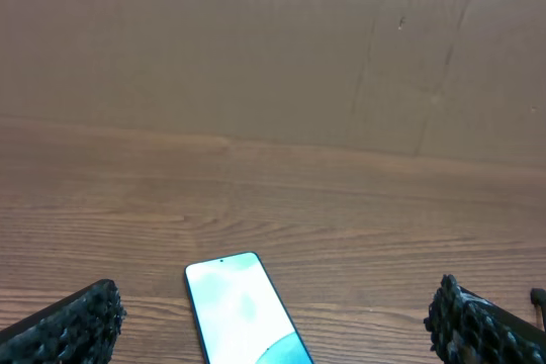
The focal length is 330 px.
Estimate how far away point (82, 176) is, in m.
0.45
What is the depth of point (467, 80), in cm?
58.3
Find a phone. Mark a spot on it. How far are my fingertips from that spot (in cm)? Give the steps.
Where the fingertips would meet: at (278, 298), depth ≈ 9.5 cm
Phone: at (248, 334), depth ≈ 26.2 cm
Ahead = object depth - fingertip depth = 26.2 - 9.5 = 16.7 cm
Right of the fingertips ≈ -2.6 cm
Down from the fingertips ≈ 8.8 cm
Straight-line distance = √(ahead² + right² + down²) = √(16.7² + (-2.6)² + 8.8²) = 19.1 cm
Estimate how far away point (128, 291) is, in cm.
29.3
